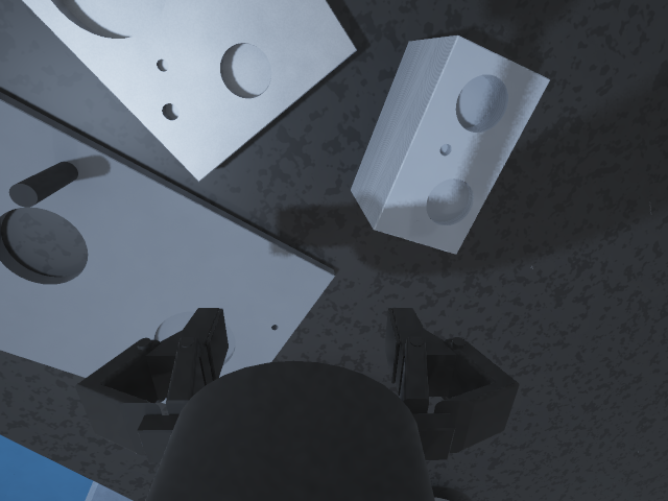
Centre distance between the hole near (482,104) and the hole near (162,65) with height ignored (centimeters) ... 14.1 cm
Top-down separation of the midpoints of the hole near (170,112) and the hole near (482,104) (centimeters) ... 14.0 cm
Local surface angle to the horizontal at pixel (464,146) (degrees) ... 0°
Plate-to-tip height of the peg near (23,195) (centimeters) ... 4.1 cm
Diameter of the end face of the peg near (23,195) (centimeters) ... 1.1 cm
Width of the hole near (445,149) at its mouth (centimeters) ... 0.5 cm
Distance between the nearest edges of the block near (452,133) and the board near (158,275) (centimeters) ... 5.3 cm
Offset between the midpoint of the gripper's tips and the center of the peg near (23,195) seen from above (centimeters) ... 13.0 cm
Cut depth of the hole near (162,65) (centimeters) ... 0.4 cm
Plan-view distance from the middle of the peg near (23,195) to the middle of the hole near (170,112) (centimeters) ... 7.0 cm
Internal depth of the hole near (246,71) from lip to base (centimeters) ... 1.1 cm
